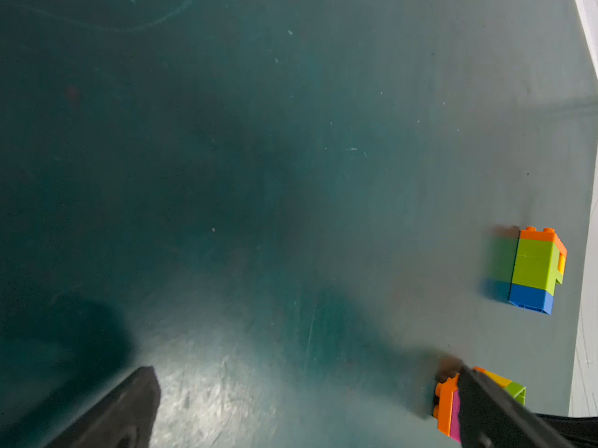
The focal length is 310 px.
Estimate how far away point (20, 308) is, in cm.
8.1
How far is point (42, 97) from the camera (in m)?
0.08
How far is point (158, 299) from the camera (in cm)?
10.3
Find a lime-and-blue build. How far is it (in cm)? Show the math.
Location: (541, 257)
Edge pixels: (532, 310), (545, 228)
Size in the image = √((545 − 532)² + (310 − 228)²) = 83 px
Physical size ≈ 7.9 cm
Depth = focal length × physical size ÷ size in the image = 310 × 7.9 ÷ 83 = 29.5 cm
